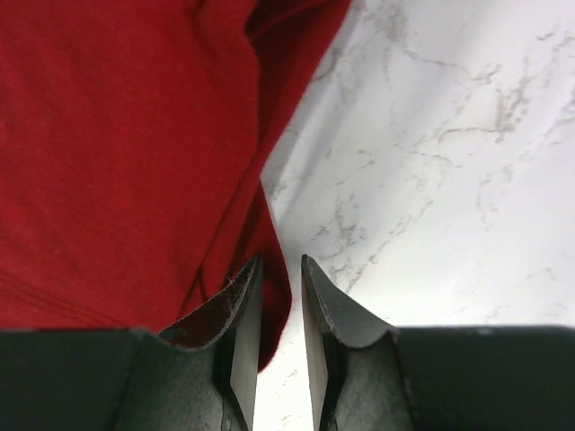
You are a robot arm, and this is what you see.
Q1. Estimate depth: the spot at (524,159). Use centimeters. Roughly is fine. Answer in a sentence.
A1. In this image, the depth of the spot at (524,159) is roughly 14 centimeters.

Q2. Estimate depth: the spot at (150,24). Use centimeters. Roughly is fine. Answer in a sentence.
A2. In this image, the depth of the spot at (150,24) is roughly 11 centimeters.

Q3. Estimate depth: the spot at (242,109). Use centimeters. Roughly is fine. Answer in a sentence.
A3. In this image, the depth of the spot at (242,109) is roughly 12 centimeters.

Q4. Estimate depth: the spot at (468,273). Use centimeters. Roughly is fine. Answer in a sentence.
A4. In this image, the depth of the spot at (468,273) is roughly 16 centimeters.

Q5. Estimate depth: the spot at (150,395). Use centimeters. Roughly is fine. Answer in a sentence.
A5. In this image, the depth of the spot at (150,395) is roughly 4 centimeters.

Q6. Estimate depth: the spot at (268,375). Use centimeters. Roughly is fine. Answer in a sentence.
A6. In this image, the depth of the spot at (268,375) is roughly 18 centimeters.

